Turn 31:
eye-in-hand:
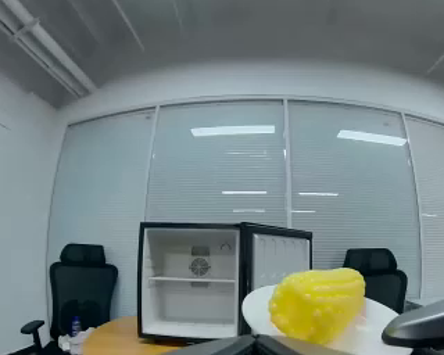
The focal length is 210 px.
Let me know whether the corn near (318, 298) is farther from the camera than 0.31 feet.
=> yep
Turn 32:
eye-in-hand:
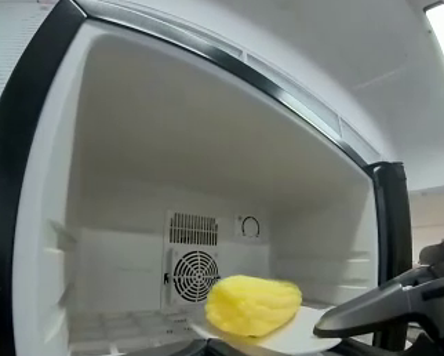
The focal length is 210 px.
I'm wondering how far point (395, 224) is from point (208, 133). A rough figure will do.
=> 1 foot
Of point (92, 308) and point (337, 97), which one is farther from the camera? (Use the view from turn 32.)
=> point (337, 97)
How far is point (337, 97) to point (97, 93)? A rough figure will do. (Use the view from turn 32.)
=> 8 feet
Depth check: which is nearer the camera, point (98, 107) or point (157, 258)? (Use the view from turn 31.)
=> point (157, 258)
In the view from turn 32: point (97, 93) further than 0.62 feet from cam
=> nope
